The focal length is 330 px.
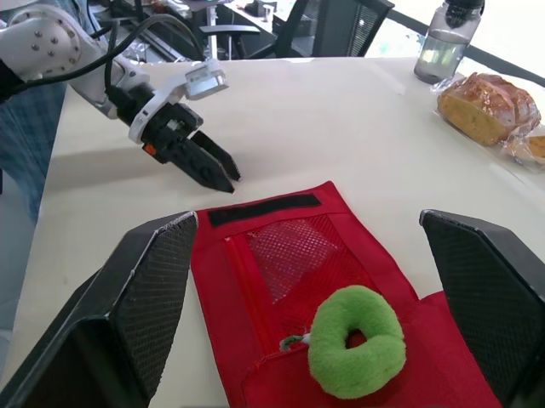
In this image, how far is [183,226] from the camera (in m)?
0.090

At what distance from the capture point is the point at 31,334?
0.246 meters

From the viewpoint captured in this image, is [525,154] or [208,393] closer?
[208,393]

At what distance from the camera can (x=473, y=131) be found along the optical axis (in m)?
0.503

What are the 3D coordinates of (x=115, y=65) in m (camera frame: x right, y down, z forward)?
(-0.161, -0.140, 0.337)

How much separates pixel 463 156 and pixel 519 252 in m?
0.477

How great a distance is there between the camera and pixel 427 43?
0.635 metres

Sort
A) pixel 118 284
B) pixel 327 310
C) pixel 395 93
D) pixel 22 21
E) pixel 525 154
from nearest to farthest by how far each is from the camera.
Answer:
pixel 118 284, pixel 327 310, pixel 22 21, pixel 525 154, pixel 395 93

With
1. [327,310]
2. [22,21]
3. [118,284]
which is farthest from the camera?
[22,21]

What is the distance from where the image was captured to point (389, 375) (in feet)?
0.603

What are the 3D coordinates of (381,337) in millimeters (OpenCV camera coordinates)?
(65, 80, 197)

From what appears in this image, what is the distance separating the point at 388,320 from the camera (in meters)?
0.206

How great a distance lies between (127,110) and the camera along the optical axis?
34.7 cm

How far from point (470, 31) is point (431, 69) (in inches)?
3.36

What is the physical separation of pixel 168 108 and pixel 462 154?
41.3cm

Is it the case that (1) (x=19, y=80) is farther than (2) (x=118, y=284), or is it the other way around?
(1) (x=19, y=80)

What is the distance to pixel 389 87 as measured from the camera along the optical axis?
64.2 centimetres

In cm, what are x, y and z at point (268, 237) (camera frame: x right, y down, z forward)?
(-0.4, 3.3, 32.1)

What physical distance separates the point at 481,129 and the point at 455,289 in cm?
50.5

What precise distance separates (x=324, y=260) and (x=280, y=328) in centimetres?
7.9

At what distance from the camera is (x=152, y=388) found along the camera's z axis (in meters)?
0.067

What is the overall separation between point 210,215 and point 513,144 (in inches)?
17.15
